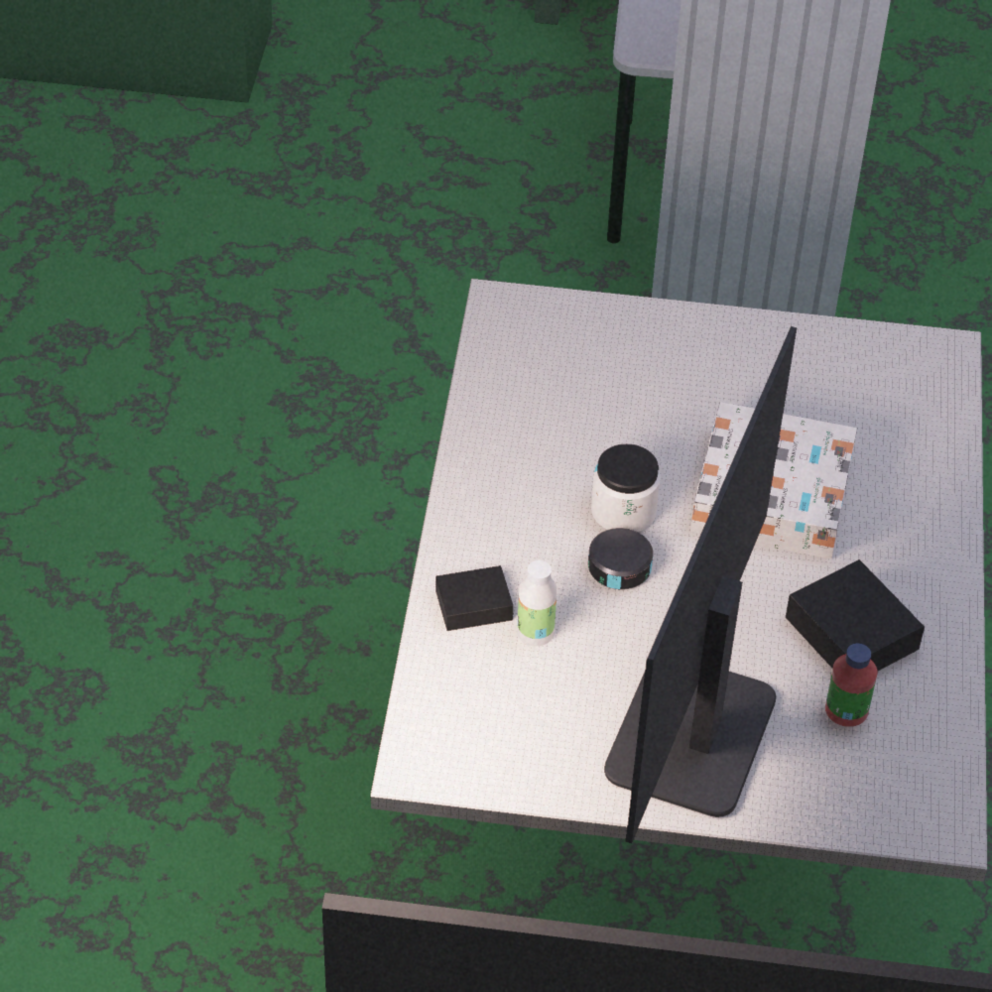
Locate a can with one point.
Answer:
(620, 558)

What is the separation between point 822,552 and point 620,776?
467mm

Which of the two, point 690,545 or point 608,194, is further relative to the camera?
point 608,194

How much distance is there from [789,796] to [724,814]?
0.089 metres

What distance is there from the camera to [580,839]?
405.1cm

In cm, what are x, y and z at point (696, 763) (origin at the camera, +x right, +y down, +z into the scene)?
(24.9, 33.1, 305.3)

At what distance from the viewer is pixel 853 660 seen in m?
3.035

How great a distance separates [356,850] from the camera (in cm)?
402.5

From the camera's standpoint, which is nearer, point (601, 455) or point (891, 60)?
point (601, 455)

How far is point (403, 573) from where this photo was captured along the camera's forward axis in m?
4.427

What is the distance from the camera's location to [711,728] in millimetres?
3024

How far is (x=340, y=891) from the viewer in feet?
13.030

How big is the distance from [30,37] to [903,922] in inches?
105.12

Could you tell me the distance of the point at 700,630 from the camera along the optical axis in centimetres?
286.7

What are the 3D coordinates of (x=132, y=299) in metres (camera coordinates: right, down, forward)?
(-0.721, -0.390, 4.891)

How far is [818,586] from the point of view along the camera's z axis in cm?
320.2

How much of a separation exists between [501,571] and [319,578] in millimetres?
1232

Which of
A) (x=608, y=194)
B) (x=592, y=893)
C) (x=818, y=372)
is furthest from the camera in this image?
(x=608, y=194)
